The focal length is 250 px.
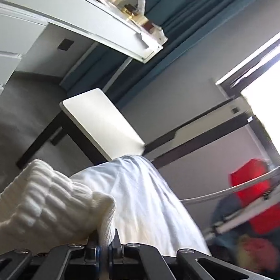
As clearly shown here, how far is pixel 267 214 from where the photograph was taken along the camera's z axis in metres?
0.995

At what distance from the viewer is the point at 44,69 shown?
1639 millimetres

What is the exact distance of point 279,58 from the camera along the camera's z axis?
4.556ft

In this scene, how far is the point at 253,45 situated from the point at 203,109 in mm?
567

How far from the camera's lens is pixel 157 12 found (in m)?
1.549

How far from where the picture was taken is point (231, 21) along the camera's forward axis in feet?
4.691

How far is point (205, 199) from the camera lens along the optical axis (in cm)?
103.9

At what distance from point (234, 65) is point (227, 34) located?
212 millimetres

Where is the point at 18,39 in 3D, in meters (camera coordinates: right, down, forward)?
(-0.432, -0.392, 0.787)

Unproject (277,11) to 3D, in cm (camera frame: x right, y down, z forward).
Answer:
(92.6, -87.0, 128.8)

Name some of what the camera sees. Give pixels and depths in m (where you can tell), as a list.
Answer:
- small side table [102, 123]: 1.051 m
- white bed sheet [154, 209]: 0.443 m
- elastic waistband [49, 206]

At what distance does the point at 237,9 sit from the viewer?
133.2 centimetres

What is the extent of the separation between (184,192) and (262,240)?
619mm

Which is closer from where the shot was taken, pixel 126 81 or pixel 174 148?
pixel 174 148

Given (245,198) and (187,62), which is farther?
(187,62)

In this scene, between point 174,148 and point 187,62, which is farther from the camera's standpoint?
point 187,62

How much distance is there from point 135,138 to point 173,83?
0.642m

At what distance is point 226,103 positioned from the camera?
1061mm
